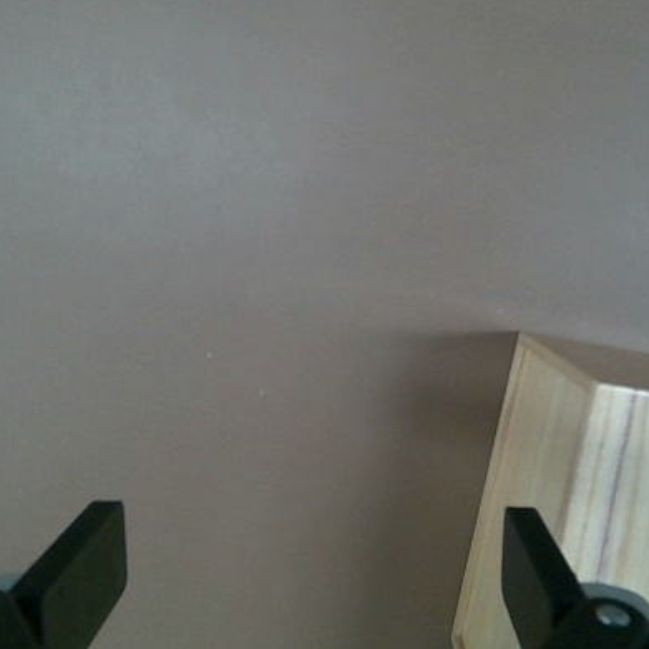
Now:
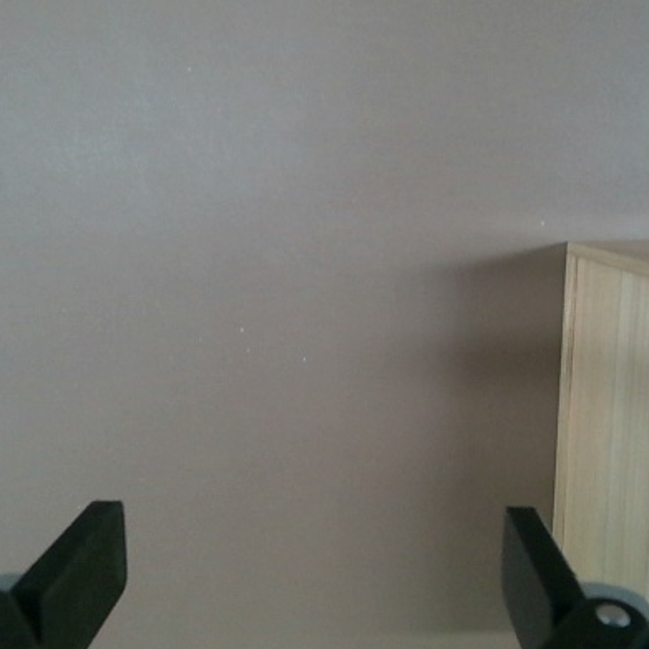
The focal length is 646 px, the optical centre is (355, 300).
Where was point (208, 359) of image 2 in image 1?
[173, 376]
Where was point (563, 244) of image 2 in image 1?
[515, 333]
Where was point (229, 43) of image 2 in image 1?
[250, 97]
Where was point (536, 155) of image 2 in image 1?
[506, 249]
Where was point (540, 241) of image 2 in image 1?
[495, 326]
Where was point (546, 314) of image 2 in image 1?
[490, 393]
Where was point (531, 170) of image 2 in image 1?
[499, 261]
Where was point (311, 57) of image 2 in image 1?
[321, 123]
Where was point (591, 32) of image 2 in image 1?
[573, 151]
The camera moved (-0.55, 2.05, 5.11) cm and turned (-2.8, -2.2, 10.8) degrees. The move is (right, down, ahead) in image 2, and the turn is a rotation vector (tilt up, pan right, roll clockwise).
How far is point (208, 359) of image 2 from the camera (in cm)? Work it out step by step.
Match in image 1: (173, 376)
Lens distortion: small
With the camera's turn undone = (173, 376) rotated by (2.8, 2.2, -10.8) degrees = (214, 374)
Disparity in y = 374 - 359 = 15 px
Pixels from centre = 374 - 300 = 74 px
Depth = (focal length · move down - pixels from centre · move ahead) / disparity = (646 · 2.05 - 74 · 5.11) / 15 = (1324.3 - 378.14) / 15 = 946.16 / 15 = 63.1 cm
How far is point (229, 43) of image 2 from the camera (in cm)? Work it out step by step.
Match in image 1: (250, 97)
Lens distortion: small
With the camera's turn undone = (250, 97) rotated by (2.8, 2.2, -10.8) degrees = (234, 85)
Disparity in y = 85 - 43 = 42 px
Pixels from centre = 85 - 300 = -215 px
Depth = (focal length · move down - pixels from centre · move ahead) / disparity = (646 · 2.05 - (-215) · 5.11) / 42 = (1324.3 - (-1098.65)) / 42 = 2422.95 / 42 = 57.7 cm
